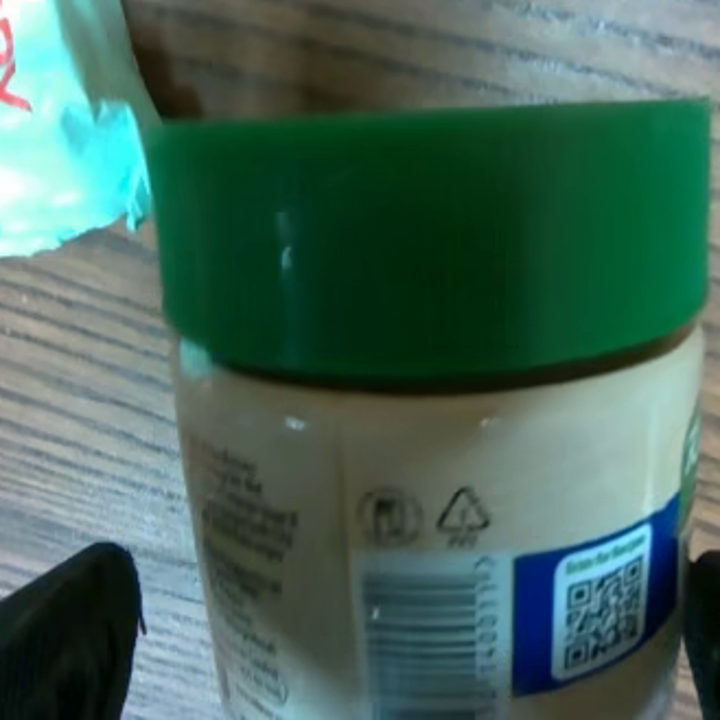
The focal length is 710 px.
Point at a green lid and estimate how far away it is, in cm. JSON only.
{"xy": [445, 246], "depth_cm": 6.2}
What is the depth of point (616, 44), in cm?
11.6
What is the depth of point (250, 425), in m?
0.069
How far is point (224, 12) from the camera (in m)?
0.114
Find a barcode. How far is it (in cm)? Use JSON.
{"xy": [434, 598], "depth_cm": 6.8}
